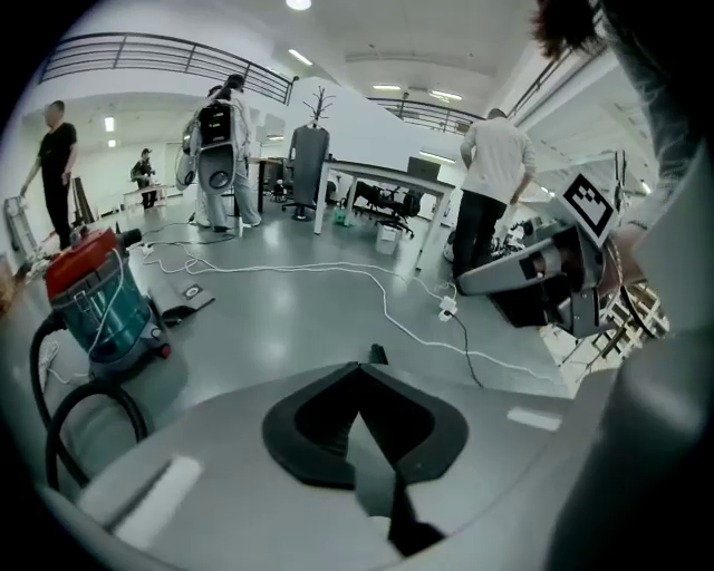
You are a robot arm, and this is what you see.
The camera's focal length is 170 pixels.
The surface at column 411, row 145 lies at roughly 307.2 cm from the camera.
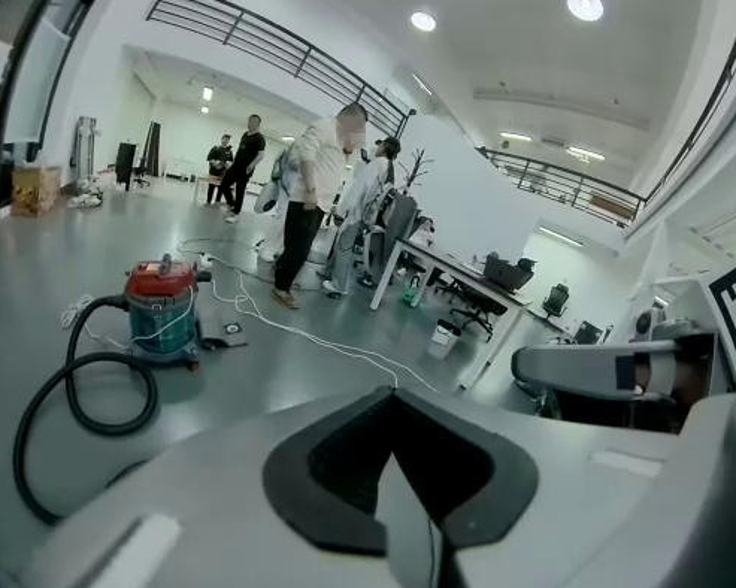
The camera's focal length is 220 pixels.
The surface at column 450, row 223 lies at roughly 432.9 cm from the camera.
